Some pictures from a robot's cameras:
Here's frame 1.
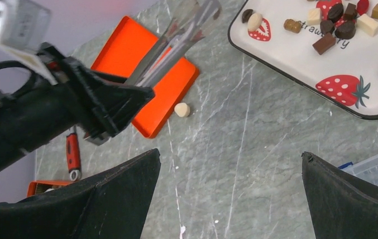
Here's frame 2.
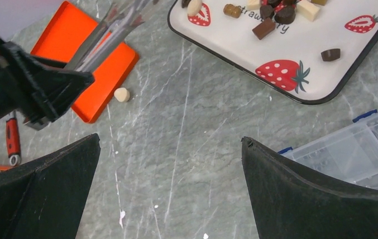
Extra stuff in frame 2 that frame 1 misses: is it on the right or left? right
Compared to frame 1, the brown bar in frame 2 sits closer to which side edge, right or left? left
